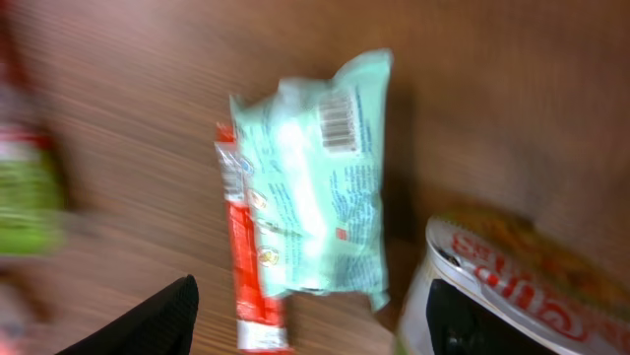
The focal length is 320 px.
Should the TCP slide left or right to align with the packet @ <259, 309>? Left
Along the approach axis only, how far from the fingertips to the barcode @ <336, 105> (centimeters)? About 6.1 cm
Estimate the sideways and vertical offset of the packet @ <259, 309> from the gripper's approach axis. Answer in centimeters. Left: 3.4 cm and down: 9.0 cm
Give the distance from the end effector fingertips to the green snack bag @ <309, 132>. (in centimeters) About 6.7 cm
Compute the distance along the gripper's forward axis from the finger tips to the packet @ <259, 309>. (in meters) About 0.077 m
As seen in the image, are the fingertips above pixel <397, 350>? Yes
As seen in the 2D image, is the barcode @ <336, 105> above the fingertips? Yes
